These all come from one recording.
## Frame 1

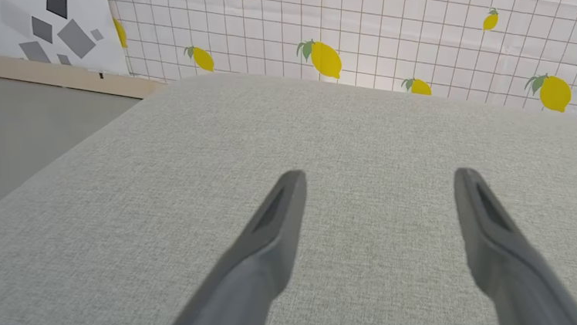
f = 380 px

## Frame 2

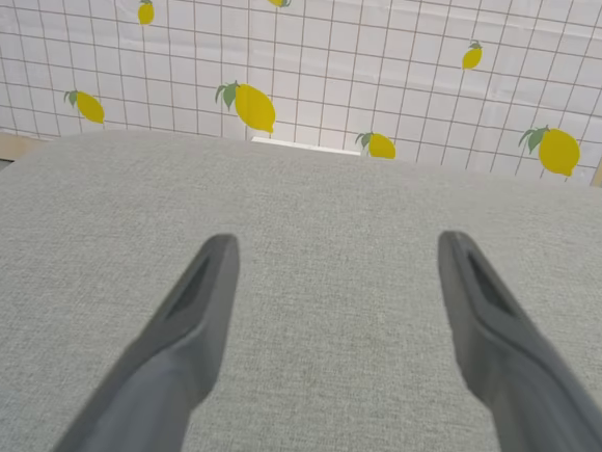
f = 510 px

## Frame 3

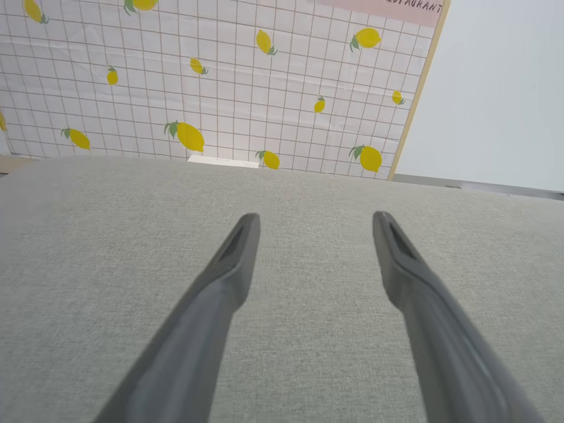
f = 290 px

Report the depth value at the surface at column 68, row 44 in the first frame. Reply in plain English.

Close to 45.8 inches.

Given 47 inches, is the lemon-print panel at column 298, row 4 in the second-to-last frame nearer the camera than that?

yep

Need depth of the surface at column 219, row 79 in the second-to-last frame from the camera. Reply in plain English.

Looks like 37.4 inches.

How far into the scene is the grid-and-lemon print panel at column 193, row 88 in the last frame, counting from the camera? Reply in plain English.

32.2 inches.

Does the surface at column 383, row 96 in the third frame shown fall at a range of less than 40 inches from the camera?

yep

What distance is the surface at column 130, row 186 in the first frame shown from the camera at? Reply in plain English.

Looks like 12.4 inches.

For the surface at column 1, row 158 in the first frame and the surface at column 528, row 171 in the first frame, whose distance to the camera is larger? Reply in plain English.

The surface at column 1, row 158 in the first frame, I'd say.

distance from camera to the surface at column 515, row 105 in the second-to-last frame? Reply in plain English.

35.4 inches.

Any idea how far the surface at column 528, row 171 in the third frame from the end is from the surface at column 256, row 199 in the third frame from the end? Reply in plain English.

About 9.1 inches apart.

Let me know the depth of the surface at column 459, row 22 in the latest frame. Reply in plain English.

Somewhere near 32.1 inches.

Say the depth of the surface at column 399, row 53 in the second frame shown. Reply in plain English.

I'd say 34.6 inches.

